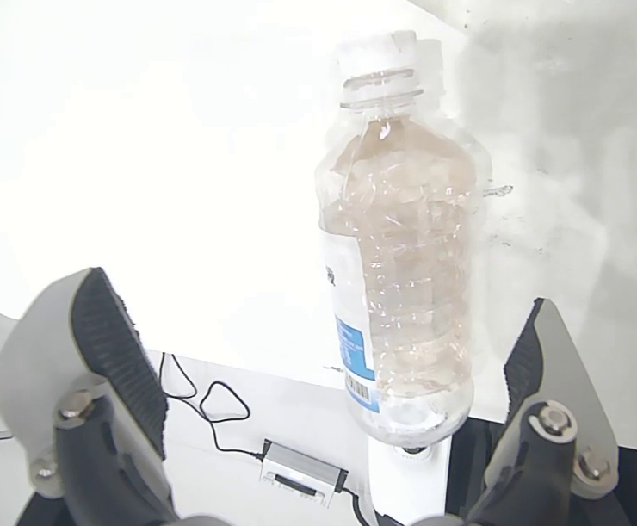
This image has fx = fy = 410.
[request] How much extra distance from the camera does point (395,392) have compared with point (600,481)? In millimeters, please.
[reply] 112 mm
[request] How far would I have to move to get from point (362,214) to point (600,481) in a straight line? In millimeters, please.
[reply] 109 mm
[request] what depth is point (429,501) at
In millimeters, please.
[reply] 681 mm
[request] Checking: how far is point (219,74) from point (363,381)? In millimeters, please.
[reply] 167 mm
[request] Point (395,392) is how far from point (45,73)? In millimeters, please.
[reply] 266 mm
